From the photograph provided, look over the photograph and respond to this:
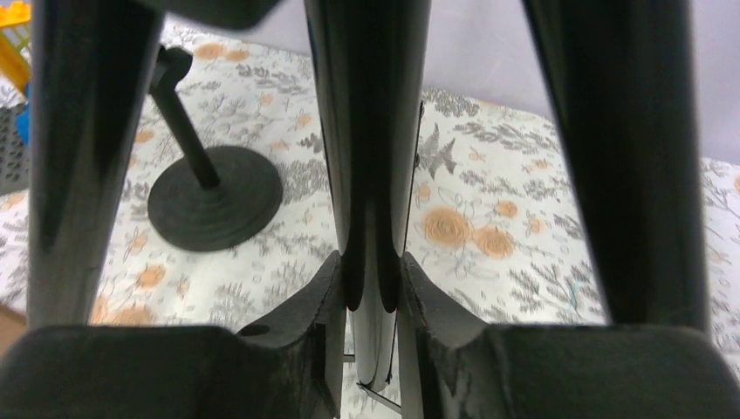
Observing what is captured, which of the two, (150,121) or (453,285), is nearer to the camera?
(453,285)

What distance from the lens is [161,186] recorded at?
1.074 feet

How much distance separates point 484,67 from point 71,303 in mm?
405

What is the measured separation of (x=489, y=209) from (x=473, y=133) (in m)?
0.10

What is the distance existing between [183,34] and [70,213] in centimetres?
54.3

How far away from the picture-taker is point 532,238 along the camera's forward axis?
0.31m

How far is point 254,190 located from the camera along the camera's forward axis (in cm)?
32.2

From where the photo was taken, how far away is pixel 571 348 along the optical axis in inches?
1.27

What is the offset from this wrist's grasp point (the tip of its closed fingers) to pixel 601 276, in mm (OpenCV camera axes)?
(39, -8, -87)

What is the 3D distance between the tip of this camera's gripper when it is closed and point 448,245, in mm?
170

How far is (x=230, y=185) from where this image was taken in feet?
1.05

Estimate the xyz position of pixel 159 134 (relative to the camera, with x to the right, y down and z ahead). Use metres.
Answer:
(-0.223, -0.082, 0.389)

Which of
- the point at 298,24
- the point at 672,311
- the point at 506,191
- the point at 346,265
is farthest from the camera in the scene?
the point at 298,24

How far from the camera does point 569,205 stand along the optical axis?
1.090ft

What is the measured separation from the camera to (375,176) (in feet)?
0.25

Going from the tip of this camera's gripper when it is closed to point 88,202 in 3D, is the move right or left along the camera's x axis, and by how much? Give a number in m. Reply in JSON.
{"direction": "left", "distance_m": 0.052}

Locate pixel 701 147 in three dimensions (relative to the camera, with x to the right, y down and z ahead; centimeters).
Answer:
(32.2, -6.5, 36.7)

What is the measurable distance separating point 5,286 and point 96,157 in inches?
12.99

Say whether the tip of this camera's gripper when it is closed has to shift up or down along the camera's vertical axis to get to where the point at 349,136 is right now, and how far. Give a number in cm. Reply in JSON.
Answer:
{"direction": "up", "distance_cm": 3.2}

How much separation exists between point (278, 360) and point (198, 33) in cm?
58.0

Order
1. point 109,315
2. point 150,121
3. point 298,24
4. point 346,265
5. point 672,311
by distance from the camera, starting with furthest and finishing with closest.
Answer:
point 298,24 → point 150,121 → point 109,315 → point 346,265 → point 672,311

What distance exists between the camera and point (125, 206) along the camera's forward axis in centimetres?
33.3

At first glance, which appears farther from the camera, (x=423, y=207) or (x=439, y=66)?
(x=439, y=66)

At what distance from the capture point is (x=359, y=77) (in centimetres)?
6.0

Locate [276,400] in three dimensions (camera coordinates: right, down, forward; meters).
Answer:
(-0.014, 0.028, 0.056)

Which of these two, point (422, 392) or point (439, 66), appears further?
point (439, 66)

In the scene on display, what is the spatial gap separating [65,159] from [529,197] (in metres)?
0.34
